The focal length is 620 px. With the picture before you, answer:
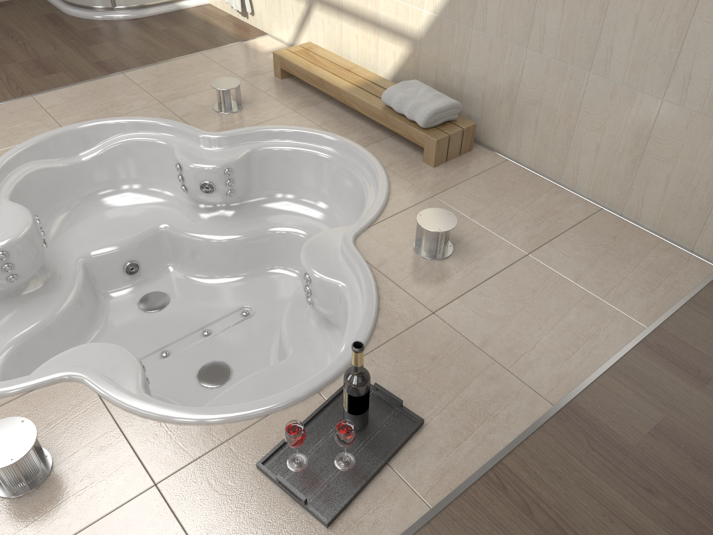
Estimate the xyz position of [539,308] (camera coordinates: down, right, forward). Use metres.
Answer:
(0.14, 0.62, 2.09)

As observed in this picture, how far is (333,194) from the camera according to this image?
3063mm

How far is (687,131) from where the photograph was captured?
2178 mm

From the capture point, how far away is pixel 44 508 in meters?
1.51

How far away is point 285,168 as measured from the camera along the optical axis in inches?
121

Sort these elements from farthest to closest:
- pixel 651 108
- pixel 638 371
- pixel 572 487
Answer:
1. pixel 651 108
2. pixel 638 371
3. pixel 572 487

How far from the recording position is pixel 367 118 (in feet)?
10.3

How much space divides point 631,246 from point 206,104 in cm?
217

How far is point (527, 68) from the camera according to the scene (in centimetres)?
259

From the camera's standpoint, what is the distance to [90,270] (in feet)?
9.58

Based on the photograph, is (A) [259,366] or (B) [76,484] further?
(A) [259,366]

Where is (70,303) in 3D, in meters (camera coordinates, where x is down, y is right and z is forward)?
(0.15, -1.23, 2.67)

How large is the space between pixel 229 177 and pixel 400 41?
111 centimetres

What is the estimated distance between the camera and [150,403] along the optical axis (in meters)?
1.74

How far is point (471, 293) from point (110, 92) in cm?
232

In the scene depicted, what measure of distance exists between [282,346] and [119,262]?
39.8 inches

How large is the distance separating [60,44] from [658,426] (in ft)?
12.7

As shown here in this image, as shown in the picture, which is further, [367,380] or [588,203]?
[588,203]

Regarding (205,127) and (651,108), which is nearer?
(651,108)

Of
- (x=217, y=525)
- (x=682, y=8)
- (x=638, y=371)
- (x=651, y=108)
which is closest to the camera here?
(x=217, y=525)

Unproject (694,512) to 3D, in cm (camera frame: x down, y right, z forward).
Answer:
(61, 84, 154)

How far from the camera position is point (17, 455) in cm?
148

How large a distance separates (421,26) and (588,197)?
114cm
